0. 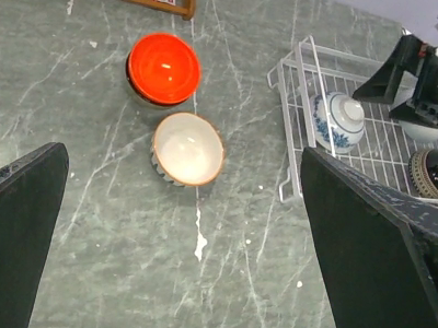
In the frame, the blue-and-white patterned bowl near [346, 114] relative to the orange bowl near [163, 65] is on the right.
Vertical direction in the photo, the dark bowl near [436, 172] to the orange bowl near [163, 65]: up.
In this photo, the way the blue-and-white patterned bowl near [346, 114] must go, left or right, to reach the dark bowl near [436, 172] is right.
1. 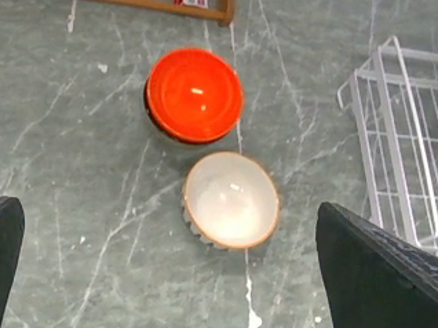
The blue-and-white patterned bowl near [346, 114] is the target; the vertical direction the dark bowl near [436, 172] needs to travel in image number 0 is up.
